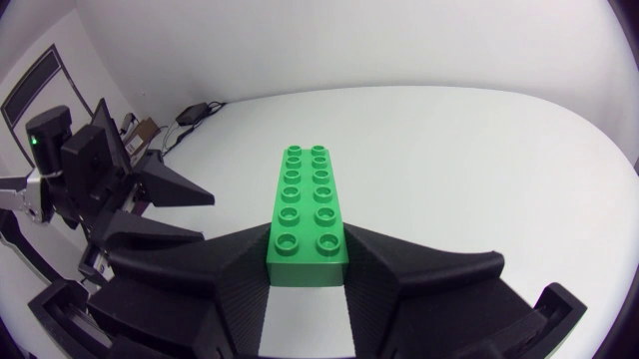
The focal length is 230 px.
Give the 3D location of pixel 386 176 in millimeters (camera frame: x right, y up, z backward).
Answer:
(125, -14, -361)

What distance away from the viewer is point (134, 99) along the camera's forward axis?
169.3 cm

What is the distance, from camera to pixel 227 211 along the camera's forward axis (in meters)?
0.454

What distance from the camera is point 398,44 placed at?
468 millimetres

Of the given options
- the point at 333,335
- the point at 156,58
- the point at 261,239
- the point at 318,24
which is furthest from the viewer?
the point at 156,58

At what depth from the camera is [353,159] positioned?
16.52 inches

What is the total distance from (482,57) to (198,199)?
0.604m

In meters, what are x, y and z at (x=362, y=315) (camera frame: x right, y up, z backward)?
(0.017, -0.050, -0.063)

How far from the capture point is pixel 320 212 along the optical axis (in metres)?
0.104

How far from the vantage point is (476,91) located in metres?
0.410

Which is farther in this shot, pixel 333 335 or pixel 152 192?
pixel 333 335

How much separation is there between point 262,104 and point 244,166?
0.341m

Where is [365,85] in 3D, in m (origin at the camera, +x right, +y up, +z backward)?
(0.159, 0.239, -0.616)

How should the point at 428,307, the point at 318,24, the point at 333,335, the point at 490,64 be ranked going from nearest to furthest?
the point at 428,307 < the point at 333,335 < the point at 490,64 < the point at 318,24

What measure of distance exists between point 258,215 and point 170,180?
24.9cm

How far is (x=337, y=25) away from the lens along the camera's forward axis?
1.649ft

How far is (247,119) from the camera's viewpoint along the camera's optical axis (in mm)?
759

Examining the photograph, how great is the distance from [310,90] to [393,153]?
1.453 feet

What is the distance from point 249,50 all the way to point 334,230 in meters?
0.779

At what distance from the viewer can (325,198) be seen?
0.113 metres

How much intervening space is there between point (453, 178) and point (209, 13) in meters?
0.878

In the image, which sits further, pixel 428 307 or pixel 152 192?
pixel 152 192

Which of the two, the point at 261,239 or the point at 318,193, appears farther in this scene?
the point at 318,193
